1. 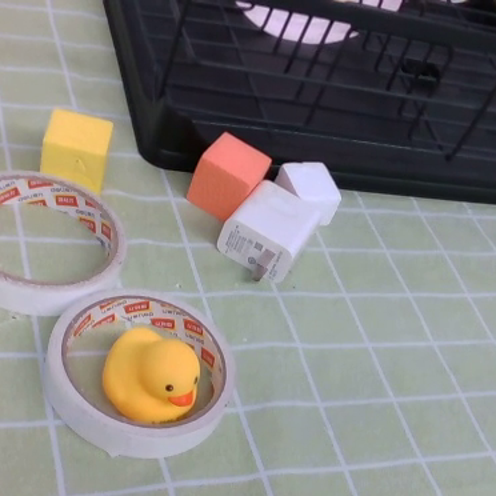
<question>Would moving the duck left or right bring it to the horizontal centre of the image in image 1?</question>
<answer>Right.</answer>
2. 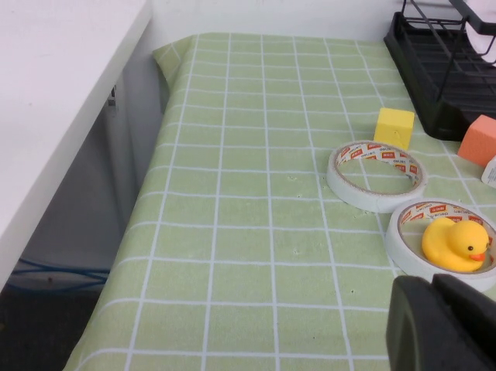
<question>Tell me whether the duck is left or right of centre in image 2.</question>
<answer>Right.</answer>
